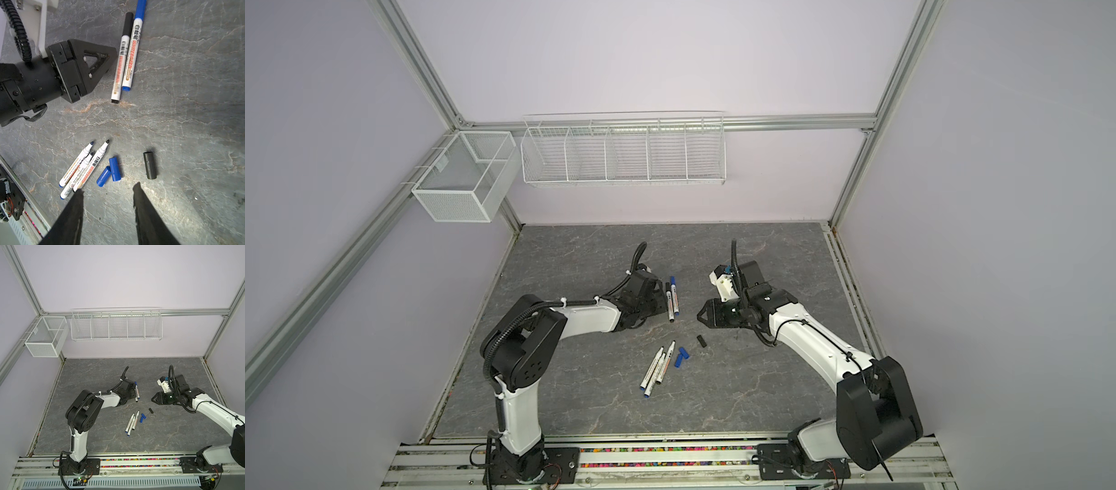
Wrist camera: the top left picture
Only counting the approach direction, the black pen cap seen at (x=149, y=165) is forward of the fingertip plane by 8 centimetres.
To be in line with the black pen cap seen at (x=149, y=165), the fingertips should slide 6 centimetres right.
